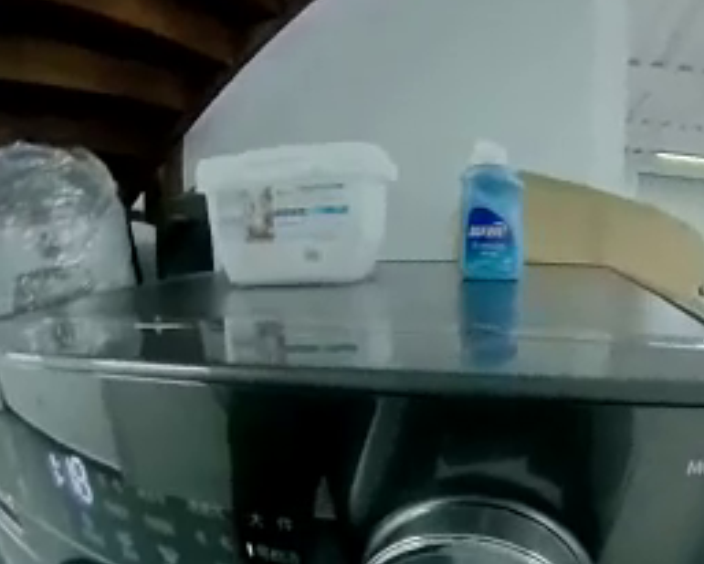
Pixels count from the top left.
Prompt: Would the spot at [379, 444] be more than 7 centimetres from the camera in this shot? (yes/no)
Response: yes

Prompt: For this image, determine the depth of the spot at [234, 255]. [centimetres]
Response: Around 37.6 centimetres.

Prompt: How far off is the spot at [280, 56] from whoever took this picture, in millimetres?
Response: Roughly 1762 millimetres from the viewpoint.

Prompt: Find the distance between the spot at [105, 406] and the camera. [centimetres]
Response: The spot at [105, 406] sits about 14.5 centimetres away.

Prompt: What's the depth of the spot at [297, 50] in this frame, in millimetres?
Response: The depth is 1731 millimetres.

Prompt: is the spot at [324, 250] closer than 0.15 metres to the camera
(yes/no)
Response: no

